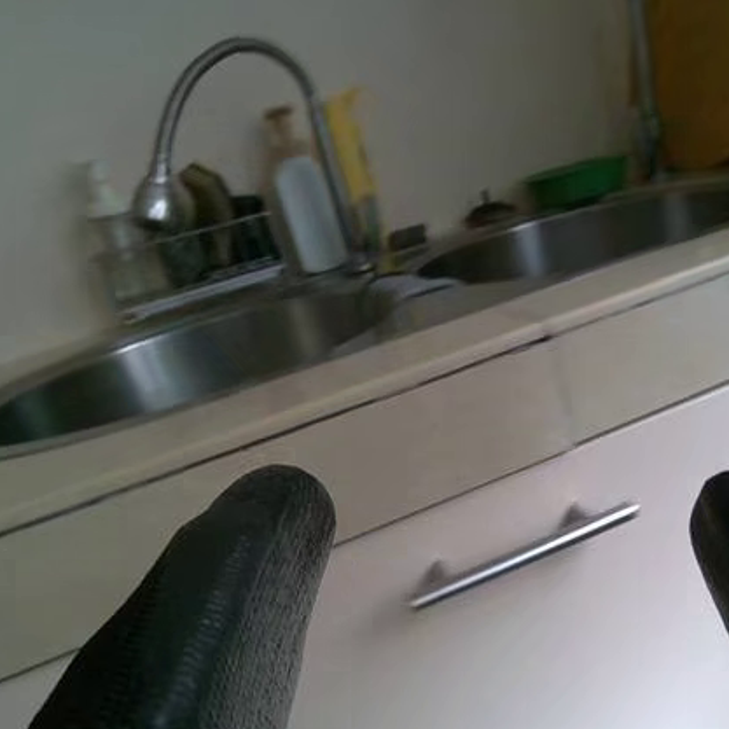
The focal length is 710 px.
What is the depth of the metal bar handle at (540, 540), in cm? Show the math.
Real size ≈ 13.8 cm
Edge pixels: (420, 589), (634, 503)
Size in pixels = √((634 - 420)² + (589 - 503)²) = 231 px
Depth = focal length × real size / size in pixels = 710 × 13.8 / 231 = 42.4 cm
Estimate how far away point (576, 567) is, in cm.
45.3
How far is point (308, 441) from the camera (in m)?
0.362
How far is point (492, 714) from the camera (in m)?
0.458
